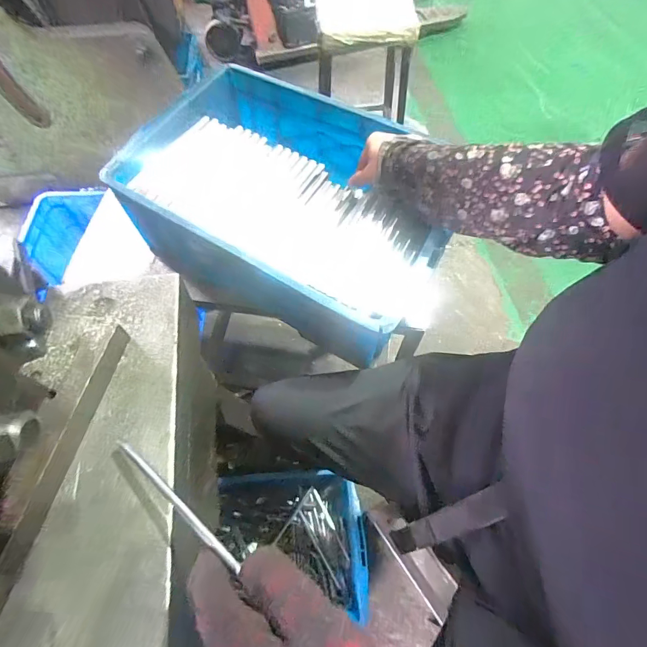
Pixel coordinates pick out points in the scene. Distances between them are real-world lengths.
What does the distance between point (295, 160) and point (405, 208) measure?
197 millimetres

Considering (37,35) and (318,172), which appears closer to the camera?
(318,172)

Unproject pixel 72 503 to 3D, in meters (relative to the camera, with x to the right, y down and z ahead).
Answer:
(-0.204, 0.147, 0.313)

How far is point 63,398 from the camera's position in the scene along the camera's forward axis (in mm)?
329

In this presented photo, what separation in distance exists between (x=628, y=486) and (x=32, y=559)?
402 mm

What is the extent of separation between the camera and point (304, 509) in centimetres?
96.5

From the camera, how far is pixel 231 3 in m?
1.694

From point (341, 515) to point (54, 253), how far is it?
1012 millimetres

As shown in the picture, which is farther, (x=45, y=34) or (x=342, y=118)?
(x=45, y=34)

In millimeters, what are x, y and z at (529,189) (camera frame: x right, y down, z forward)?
(199, -130, 379)

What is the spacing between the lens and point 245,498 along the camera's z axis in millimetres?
970

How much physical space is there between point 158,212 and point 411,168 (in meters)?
0.322

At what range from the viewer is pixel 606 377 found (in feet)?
0.758

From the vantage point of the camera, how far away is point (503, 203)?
40.1cm

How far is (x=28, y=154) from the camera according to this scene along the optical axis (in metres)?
1.322

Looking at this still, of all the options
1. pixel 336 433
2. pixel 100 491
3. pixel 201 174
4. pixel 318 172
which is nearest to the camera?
pixel 100 491

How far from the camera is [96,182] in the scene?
4.778ft

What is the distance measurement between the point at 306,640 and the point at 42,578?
0.728 ft

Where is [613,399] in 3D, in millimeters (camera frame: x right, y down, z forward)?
(169, 45, 228)

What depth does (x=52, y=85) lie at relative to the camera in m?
1.168

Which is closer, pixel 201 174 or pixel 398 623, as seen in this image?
pixel 201 174

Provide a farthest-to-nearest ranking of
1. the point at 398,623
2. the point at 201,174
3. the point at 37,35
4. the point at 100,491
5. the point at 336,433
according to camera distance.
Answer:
the point at 37,35 → the point at 398,623 → the point at 201,174 → the point at 336,433 → the point at 100,491

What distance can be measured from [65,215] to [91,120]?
45.9 centimetres
